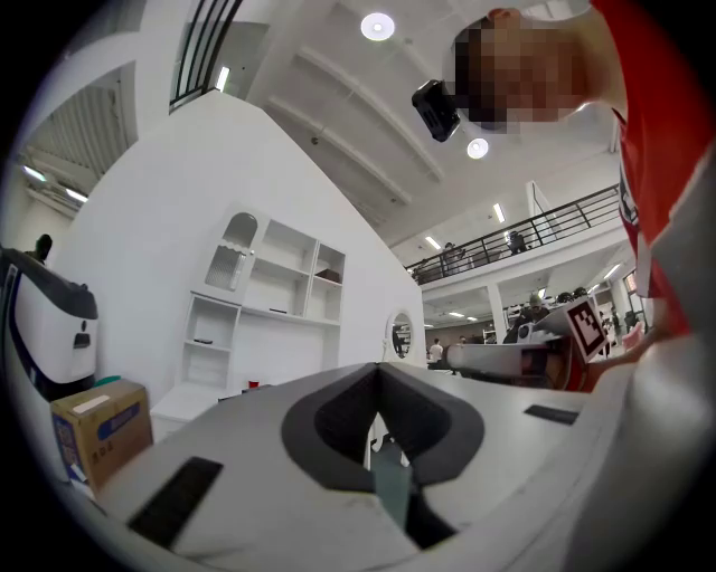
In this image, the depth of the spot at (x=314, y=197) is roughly 165 cm.
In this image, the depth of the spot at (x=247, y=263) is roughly 88 cm.
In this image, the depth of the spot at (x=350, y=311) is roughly 161 cm.
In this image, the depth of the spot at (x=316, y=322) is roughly 111 cm.
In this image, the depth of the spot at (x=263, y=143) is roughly 131 cm.
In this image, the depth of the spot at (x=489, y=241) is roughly 358 cm.
